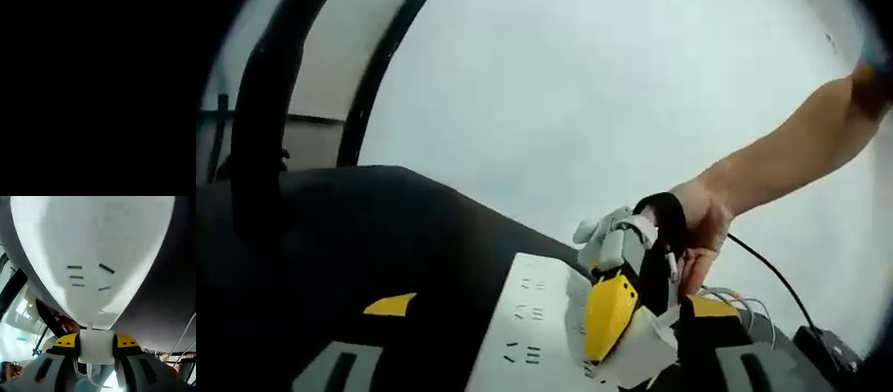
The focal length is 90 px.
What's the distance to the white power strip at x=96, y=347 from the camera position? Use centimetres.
8.5 centimetres

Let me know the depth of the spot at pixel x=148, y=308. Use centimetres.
10.5 centimetres

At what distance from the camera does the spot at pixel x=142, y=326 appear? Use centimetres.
15.9 centimetres

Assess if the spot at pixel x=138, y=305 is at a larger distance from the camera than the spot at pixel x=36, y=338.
no

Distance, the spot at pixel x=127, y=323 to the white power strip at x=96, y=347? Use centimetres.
11.1 centimetres

